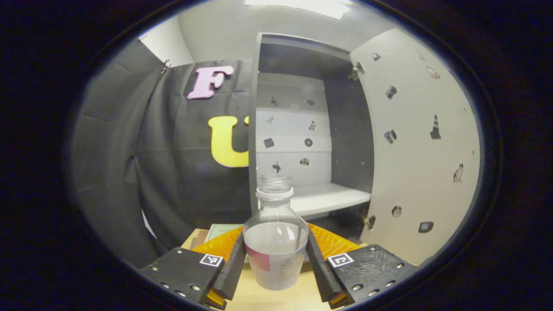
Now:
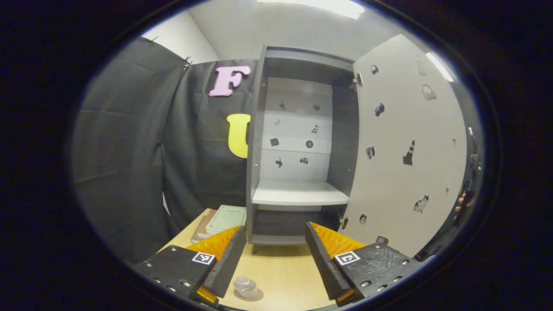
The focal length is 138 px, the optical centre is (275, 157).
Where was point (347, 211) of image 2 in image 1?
[371, 208]
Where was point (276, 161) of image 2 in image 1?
[273, 165]
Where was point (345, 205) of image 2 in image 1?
[368, 203]
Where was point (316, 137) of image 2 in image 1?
[315, 134]
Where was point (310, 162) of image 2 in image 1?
[311, 163]
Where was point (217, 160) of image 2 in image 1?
[199, 172]
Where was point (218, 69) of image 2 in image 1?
[198, 70]
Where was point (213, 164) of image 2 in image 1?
[196, 177]
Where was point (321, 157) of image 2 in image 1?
[322, 156]
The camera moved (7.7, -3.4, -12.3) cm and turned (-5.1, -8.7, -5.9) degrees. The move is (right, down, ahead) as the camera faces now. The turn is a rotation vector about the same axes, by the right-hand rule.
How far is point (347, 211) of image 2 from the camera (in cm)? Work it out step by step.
Same point in image 1: (371, 208)
Lens distortion: too large to triangulate
Estimated depth ~ 43.3 cm
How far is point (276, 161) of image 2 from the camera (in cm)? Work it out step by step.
Same point in image 1: (273, 165)
Lens distortion: small
Without the rotation = (273, 165) rotated by (5.1, 8.7, 5.9) degrees = (294, 154)
Disparity in x = 294 - 276 = 18 px
Pixels from centre = 294 - 275 = 19 px
Depth = (focal length * move right - pixels from centre * move ahead) / disparity = (138 * 7.7 - 19 * (-12.3)) / 18 = (1062.6 - (-233.7)) / 18 = 1296.3 / 18 = 72.0 cm
